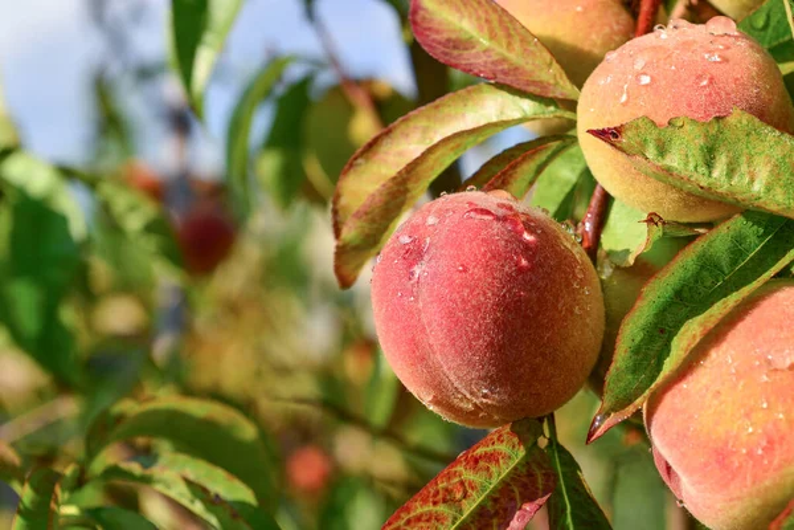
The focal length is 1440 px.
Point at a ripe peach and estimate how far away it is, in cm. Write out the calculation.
Pixel: (486, 309)
Edge pixels: (404, 224), (571, 396)
Span in pixels = sqrt((571 - 404)^2 + (396 - 224)^2) = 240 px
Real span: about 6.6 cm
Distance from the camera = focal length * real span / span in pixels = 1440 * 6.6 / 240 = 39.6 cm
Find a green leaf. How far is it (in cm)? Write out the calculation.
Pixel: (416, 163)
Edge pixels: (336, 232), (508, 89)
Span in pixels = sqrt((508 - 336)^2 + (232 - 89)^2) = 224 px
Real span: about 7.1 cm
Distance from the camera = focal length * real span / span in pixels = 1440 * 7.1 / 224 = 45.6 cm
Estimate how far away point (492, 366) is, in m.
0.39
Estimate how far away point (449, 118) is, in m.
0.46
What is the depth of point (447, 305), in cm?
39.3
